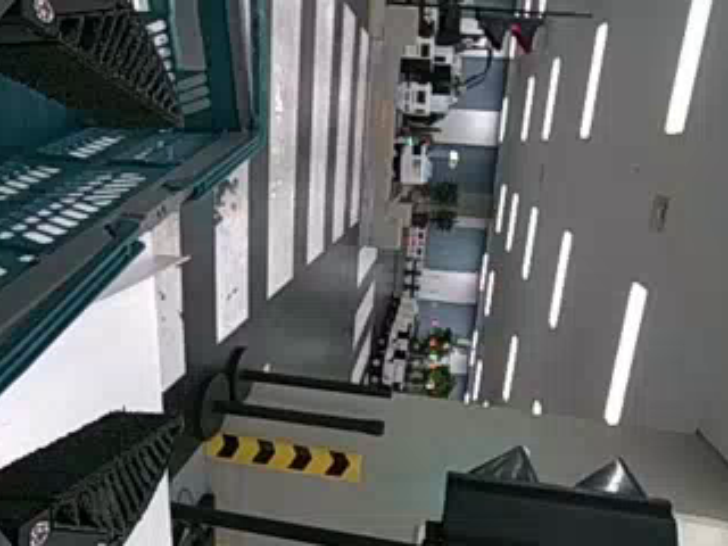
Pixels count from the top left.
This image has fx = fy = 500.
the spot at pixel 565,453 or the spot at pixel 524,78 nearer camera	the spot at pixel 565,453
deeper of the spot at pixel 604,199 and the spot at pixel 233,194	the spot at pixel 604,199
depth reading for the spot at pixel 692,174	326 cm
